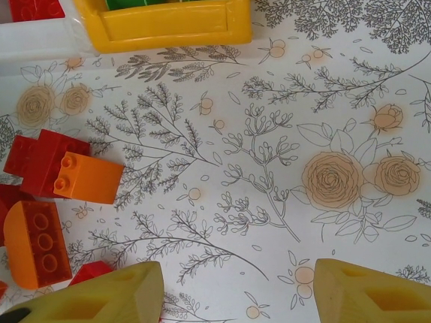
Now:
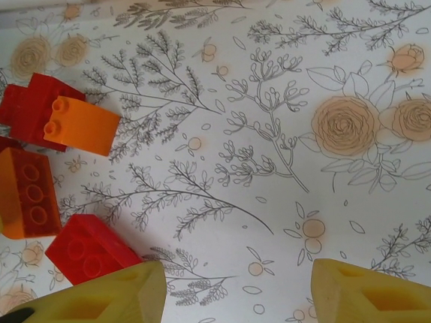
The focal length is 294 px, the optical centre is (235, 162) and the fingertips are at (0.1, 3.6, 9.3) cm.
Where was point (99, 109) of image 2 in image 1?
[104, 161]
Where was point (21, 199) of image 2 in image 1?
[33, 249]
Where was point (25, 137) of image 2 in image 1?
[36, 191]
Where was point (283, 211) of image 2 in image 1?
[277, 259]
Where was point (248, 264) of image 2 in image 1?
[246, 307]
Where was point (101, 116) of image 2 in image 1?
[106, 168]
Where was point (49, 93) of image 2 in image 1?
[57, 149]
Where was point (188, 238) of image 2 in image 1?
[190, 283]
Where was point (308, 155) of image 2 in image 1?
[299, 207]
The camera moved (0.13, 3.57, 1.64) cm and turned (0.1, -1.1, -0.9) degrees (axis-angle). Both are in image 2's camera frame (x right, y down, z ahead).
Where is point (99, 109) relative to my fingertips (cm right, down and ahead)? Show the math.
Match in image 1: (104, 161)
Lens distortion: small
Corrected for the turn = (104, 161) rotated by (-0.1, 1.1, 0.9) degrees = (111, 160)
Parallax in y = 160 - 109 = 51 px
Pixels from centre = 160 - 162 = -2 px
Depth = (focal length * move down - pixels from centre * move ahead) / parallax = (294 * 3.57 - (-2) * 1.64) / 51 = (1049.58 - (-3.28)) / 51 = 1052.86 / 51 = 20.6 cm
Right of the camera = (x - centre x) * depth / focal length = (99 - 235) * 20.6 / 294 = -9.5 cm
Down from the camera = (y - centre y) * depth / focal length = (109 - 162) * 20.6 / 294 = -3.7 cm
Offset = (right, down, depth) - fingertips = (-9.5, -3.7, 20.6) - (0.1, 3.6, 9.3) = (-9.6, -7.3, 11.3) cm
Between the fingers? no
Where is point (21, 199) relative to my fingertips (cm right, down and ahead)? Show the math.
Match in image 1: (33, 249)
Lens distortion: small
Corrected for the turn = (33, 249) rotated by (-0.1, 1.1, 0.9) degrees = (40, 245)
Parallax in y = 245 - 199 = 46 px
Pixels from centre = 245 - 162 = 83 px
Depth = (focal length * move down - pixels from centre * move ahead) / parallax = (294 * 3.57 - 83 * 1.64) / 46 = (1049.58 - 136.12) / 46 = 913.46 / 46 = 19.9 cm
Right of the camera ≈ -14.7 cm
Down from the camera ≈ 2.6 cm
Offset = (right, down, depth) - fingertips = (-14.7, 2.6, 19.9) - (0.1, 3.6, 9.3) = (-14.8, -1.0, 10.6) cm
Between the fingers? no
